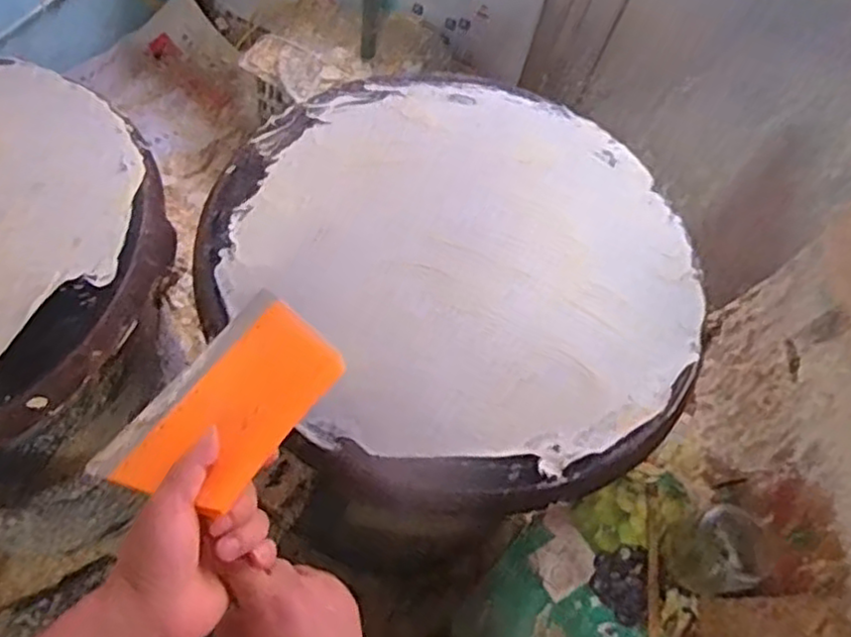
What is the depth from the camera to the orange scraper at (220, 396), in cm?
51.8
